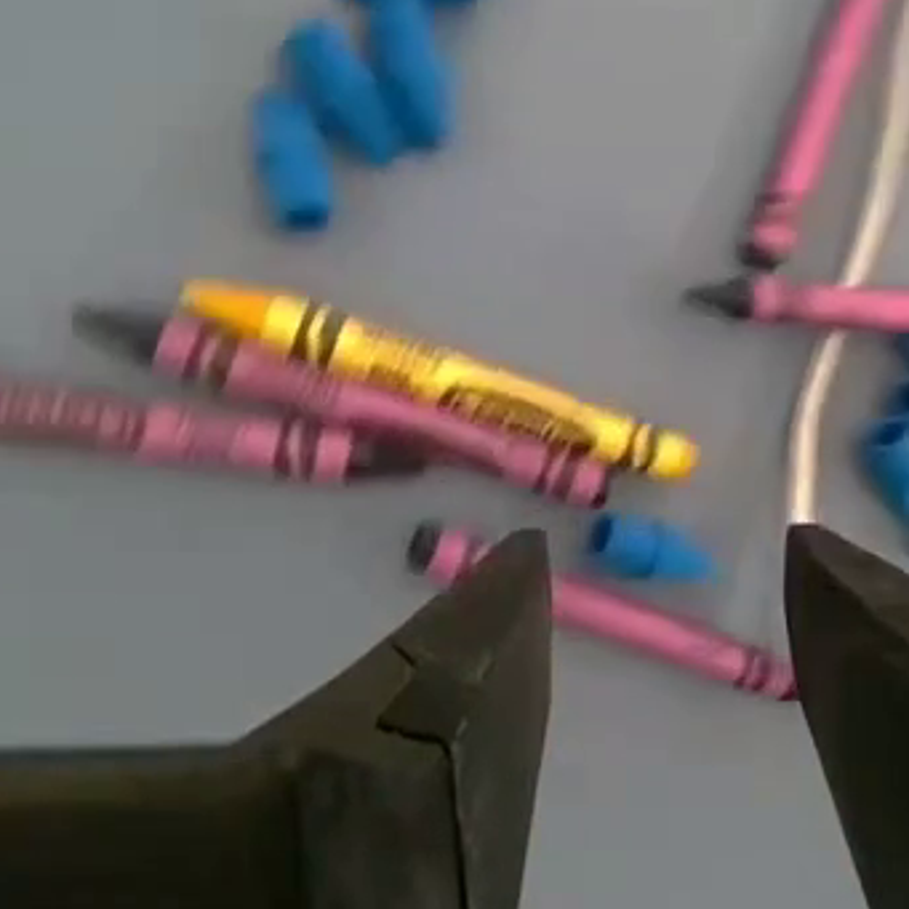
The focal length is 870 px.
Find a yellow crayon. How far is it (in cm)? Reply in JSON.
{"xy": [313, 331], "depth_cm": 14.1}
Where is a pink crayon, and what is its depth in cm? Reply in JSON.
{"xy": [593, 609], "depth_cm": 15.8}
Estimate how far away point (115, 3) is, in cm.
13.6
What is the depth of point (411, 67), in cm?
14.2
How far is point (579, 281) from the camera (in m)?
0.16
